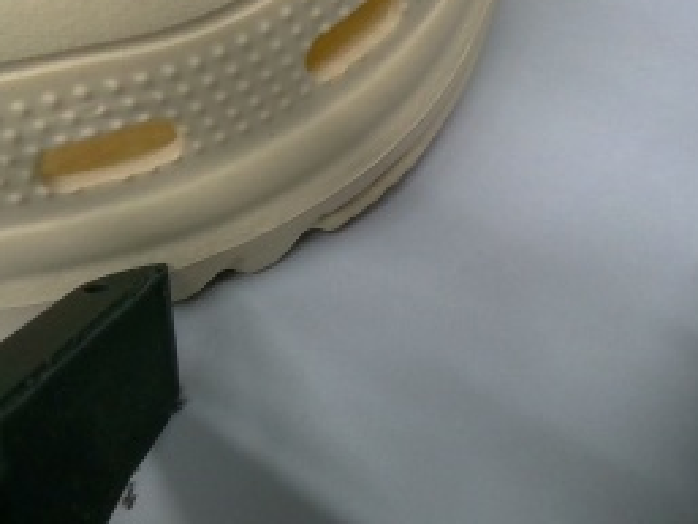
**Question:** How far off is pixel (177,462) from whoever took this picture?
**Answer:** 10.0 cm

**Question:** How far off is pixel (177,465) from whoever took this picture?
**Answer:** 9.9 cm

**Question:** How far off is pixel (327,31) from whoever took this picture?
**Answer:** 8.3 cm

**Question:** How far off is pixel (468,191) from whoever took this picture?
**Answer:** 11.4 cm

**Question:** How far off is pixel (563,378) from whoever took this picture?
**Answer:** 9.8 cm

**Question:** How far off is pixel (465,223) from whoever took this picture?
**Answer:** 11.2 cm

